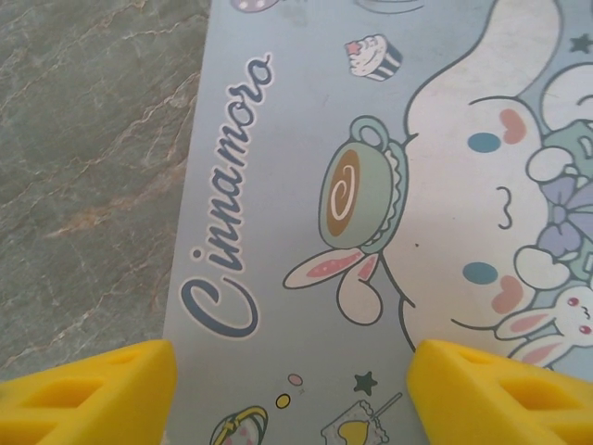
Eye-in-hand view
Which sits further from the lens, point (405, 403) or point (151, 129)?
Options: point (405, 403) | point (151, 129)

point (151, 129)

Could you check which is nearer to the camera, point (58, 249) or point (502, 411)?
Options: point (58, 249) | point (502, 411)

point (502, 411)

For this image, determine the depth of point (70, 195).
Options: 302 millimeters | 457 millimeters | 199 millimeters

199 millimeters

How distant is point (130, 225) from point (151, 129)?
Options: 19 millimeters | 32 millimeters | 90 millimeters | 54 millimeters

54 millimeters

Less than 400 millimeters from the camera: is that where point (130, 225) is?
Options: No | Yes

Yes

